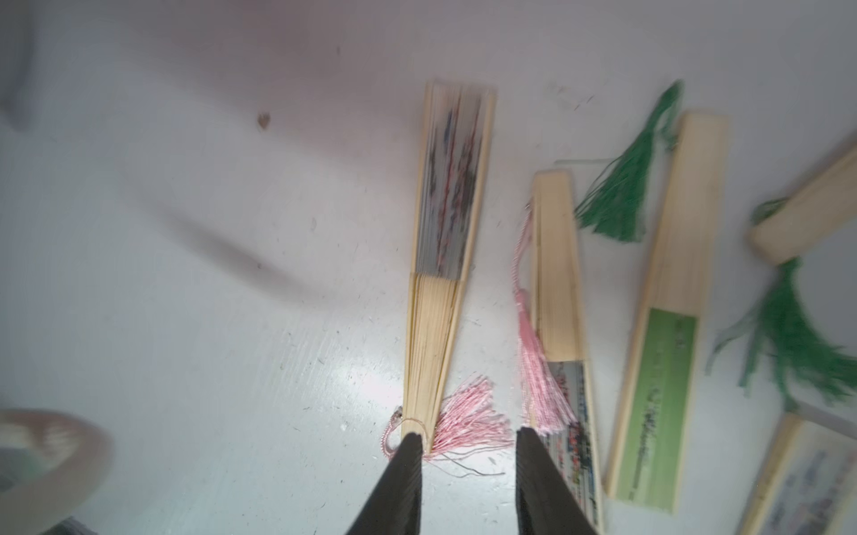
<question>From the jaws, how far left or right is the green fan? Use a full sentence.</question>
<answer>The TCP must translate sideways to align with the green fan, by 12.8 cm to the right.</answer>
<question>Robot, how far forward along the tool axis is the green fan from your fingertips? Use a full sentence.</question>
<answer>Looking down the gripper's axis, the fingertips are behind the green fan by 8.6 cm.</answer>
